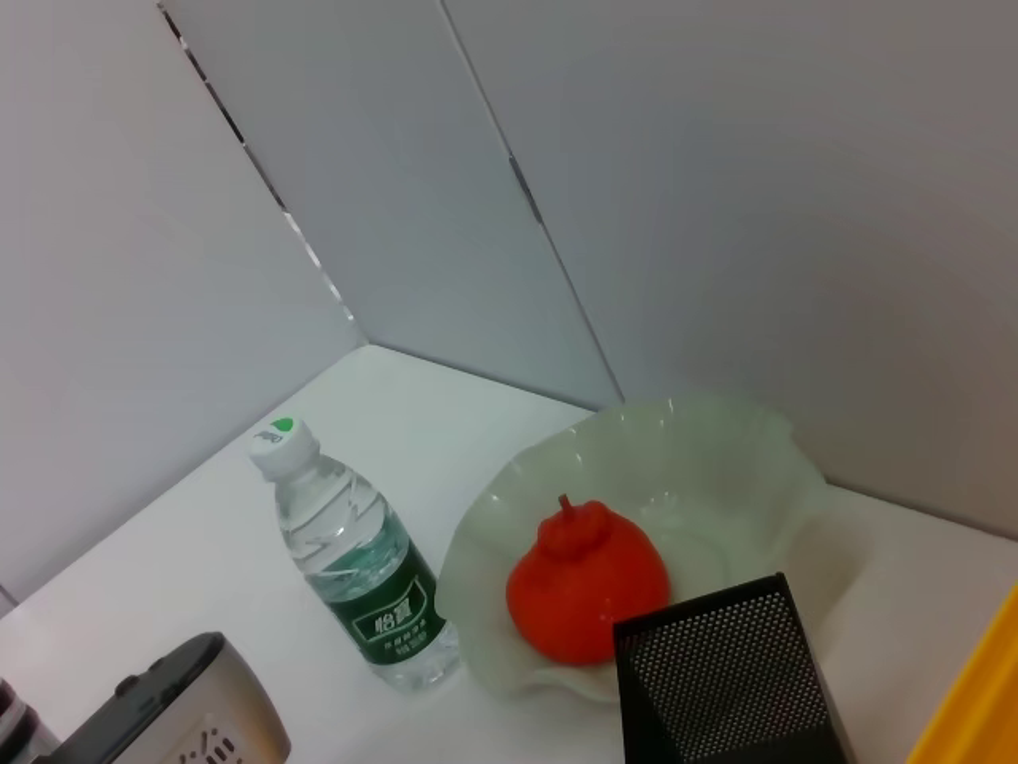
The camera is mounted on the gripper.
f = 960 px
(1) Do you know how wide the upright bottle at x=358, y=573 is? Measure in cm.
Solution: ~5.8 cm
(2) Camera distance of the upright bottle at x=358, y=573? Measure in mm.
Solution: ~513 mm
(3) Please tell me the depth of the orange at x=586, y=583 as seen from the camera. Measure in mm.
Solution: ~498 mm
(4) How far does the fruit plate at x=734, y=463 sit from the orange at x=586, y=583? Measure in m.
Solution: ~0.119 m
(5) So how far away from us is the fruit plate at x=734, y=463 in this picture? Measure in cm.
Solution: ~55.4 cm
